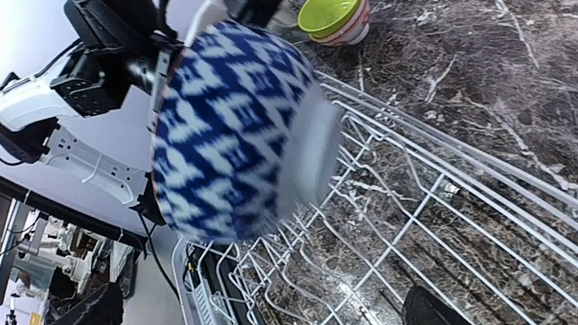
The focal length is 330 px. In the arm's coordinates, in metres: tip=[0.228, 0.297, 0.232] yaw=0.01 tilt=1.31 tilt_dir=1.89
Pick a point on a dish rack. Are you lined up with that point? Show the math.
Dish rack: pixel (423, 209)
Spot straight below the gripper: (470, 323)
Offset right in the image ≈ -0.017 m
Offset up in the image ≈ 0.120 m
Image right, in the arm's axes = (cos(yaw), sin(yaw)) = (cos(0.01), sin(0.01)) = (1.000, 0.010)
Image up, in the arm's axes = (-sin(yaw), cos(yaw)) = (-0.010, 1.000)
Move = offset right × image right + offset up × image up = -0.017 × (1.000, 0.010) + 0.120 × (-0.010, 1.000) = (-0.018, 0.120) m
New position = tip + move = (0.228, 0.297) + (-0.018, 0.120) = (0.210, 0.417) m
Distance to move = √((-0.018)² + 0.120²) = 0.121 m
Lined up (within 0.02 m)? 0.121 ≥ 0.02, so no
